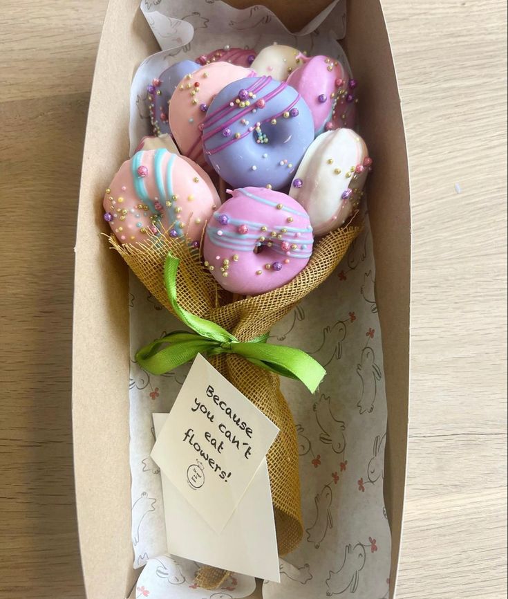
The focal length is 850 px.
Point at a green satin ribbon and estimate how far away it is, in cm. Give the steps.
Location: (222, 344)
Edge pixels: (148, 344), (325, 373)
Size in pixels = √((325 - 148)² + (373 - 344)²) = 179 px
Real size ≈ 8.6 cm
Distance from the camera = focal length · real size / size in pixels = 850 · 8.6 / 179 = 40.8 cm
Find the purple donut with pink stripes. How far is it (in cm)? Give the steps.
Location: (257, 132)
Edge pixels: (233, 186), (279, 81)
Size in pixels = √((279 - 233)² + (186 - 81)²) = 115 px
Real size ≈ 5.5 cm
Distance from the camera = focal length · real size / size in pixels = 850 · 5.5 / 115 = 40.7 cm
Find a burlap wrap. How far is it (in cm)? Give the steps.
Location: (239, 369)
Edge pixels: (198, 250), (294, 546)
Size in pixels = √((294 - 198)² + (546 - 250)²) = 311 px
Real size ≈ 15.3 cm
Distance from the camera = focal length · real size / size in pixels = 850 · 15.3 / 311 = 41.8 cm
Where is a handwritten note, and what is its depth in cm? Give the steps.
Location: (212, 444)
Edge pixels: (202, 357), (213, 530)
Size in pixels = √((213 - 202)² + (530 - 357)²) = 173 px
Real size ≈ 8.4 cm
Distance from the camera = focal length · real size / size in pixels = 850 · 8.4 / 173 = 41.3 cm
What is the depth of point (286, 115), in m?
0.404
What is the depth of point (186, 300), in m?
0.420
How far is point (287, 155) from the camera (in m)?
0.410
